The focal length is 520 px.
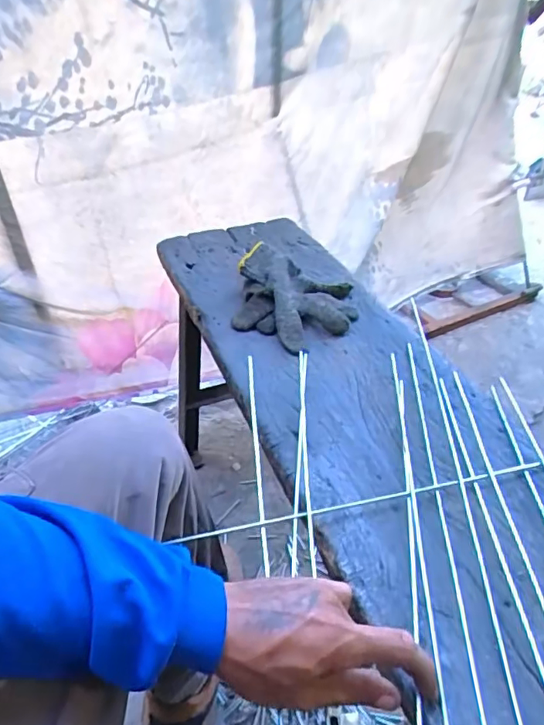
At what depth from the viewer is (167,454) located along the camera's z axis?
1.278ft

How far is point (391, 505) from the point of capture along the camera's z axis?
455 mm

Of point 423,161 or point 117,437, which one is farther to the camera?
point 423,161

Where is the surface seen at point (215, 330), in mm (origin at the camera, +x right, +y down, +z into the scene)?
(-73, -42, 676)

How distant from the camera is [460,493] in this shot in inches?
18.28

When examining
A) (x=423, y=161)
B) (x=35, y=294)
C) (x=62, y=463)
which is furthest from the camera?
(x=423, y=161)

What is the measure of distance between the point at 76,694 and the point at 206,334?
16.99 inches

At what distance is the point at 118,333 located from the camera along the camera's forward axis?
1087mm

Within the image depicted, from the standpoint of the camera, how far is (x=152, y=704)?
0.603 meters

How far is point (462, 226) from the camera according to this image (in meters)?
1.446

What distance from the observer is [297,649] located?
313 mm

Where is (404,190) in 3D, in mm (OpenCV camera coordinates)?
(337, -438, 1314)

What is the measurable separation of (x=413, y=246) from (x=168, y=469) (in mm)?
1133

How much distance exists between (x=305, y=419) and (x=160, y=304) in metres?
0.670

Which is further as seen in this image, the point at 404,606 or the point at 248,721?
the point at 248,721

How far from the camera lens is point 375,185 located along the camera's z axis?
3.919ft

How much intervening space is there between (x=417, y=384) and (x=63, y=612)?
16.68 inches

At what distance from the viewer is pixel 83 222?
1.007 meters

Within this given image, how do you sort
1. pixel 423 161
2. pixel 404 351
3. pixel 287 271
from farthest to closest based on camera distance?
pixel 423 161 > pixel 287 271 > pixel 404 351

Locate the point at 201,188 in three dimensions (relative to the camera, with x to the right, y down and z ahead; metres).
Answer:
(-0.147, -0.361, 1.074)

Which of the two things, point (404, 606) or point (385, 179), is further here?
point (385, 179)

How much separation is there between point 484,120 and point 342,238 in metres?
0.470

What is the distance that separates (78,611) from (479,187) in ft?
4.630
